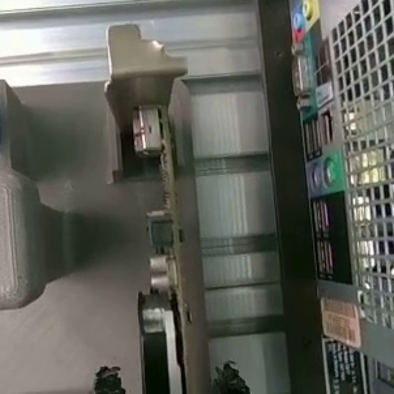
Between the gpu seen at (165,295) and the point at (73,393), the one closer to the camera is the gpu seen at (165,295).
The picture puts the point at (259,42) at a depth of 0.251m.
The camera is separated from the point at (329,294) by 0.226m.
